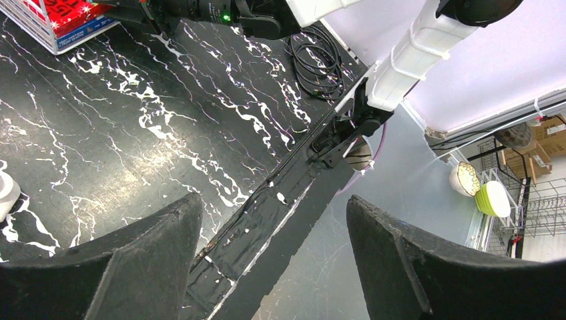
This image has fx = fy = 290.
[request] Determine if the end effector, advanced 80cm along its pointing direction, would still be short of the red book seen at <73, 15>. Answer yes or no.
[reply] No.
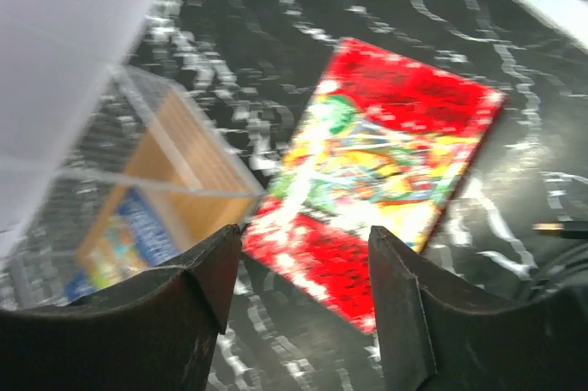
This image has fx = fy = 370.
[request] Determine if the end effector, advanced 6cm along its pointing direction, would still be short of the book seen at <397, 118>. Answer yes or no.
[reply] Yes.
